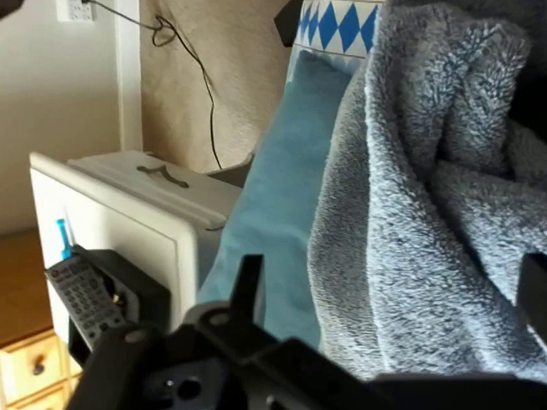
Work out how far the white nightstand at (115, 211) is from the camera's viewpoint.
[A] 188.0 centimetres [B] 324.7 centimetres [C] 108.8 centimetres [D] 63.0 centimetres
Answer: [D] 63.0 centimetres
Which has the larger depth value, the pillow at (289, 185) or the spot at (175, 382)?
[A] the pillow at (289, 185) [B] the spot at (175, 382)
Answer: [A] the pillow at (289, 185)
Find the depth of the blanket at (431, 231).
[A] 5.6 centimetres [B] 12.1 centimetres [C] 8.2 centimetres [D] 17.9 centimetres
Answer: [D] 17.9 centimetres
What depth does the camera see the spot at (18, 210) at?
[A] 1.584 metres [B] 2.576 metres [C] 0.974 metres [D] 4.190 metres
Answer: [A] 1.584 metres
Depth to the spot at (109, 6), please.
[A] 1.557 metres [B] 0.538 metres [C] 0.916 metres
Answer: [A] 1.557 metres
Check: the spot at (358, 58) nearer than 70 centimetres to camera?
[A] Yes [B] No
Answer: [A] Yes
